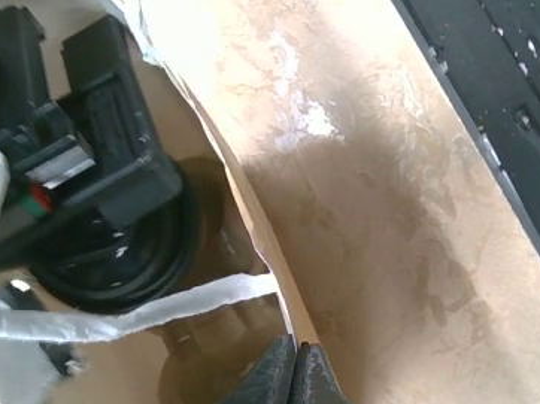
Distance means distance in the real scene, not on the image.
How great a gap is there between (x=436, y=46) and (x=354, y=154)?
0.079 metres

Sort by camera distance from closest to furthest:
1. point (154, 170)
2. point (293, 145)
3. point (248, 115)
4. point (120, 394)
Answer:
point (154, 170) → point (120, 394) → point (293, 145) → point (248, 115)

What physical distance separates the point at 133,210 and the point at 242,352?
203 mm

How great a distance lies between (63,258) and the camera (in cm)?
26.5

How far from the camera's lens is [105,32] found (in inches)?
8.39

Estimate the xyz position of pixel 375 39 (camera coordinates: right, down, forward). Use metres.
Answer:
(0.063, -0.096, 0.351)

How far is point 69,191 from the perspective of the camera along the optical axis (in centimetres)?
16.5

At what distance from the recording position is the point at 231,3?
426mm

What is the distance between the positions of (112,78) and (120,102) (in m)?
0.013

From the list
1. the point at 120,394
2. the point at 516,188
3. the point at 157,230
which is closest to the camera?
the point at 157,230

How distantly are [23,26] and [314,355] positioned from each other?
0.452 feet

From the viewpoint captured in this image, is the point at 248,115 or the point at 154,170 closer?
the point at 154,170

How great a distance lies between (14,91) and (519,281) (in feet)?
0.819

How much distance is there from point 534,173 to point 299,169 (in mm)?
154

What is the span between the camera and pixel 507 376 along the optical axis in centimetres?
30.0

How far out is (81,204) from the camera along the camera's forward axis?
0.539ft

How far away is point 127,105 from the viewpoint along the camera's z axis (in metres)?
0.178

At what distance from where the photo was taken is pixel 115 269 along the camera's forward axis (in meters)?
0.267

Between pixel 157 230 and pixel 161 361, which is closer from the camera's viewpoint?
pixel 157 230

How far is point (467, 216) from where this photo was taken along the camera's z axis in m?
0.314

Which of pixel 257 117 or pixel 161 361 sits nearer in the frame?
pixel 161 361

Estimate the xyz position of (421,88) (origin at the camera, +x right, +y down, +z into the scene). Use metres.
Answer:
(0.087, -0.064, 0.332)

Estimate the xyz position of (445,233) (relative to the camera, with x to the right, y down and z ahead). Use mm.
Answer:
(100, 18, 323)
